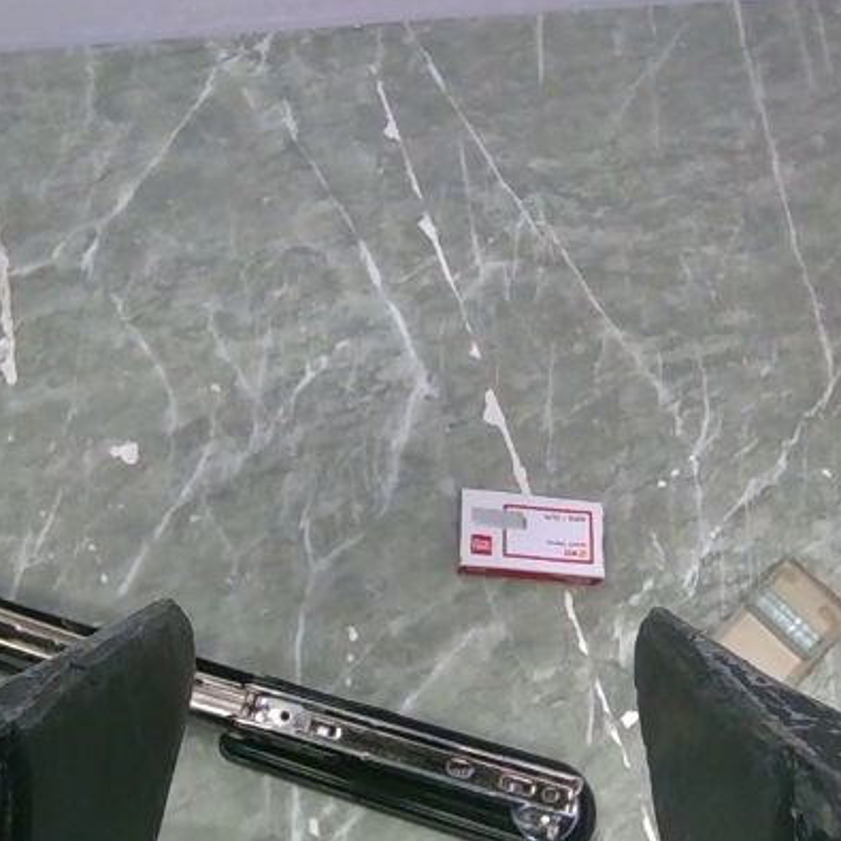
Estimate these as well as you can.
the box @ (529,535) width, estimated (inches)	1.5
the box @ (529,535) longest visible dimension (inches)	2.6
